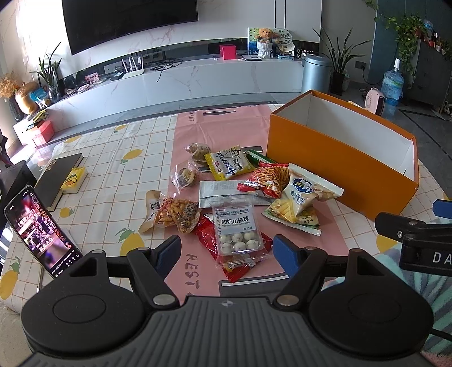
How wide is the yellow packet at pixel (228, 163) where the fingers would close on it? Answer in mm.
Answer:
About 77 mm across.
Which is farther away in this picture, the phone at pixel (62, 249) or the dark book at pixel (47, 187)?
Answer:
Farther: the dark book
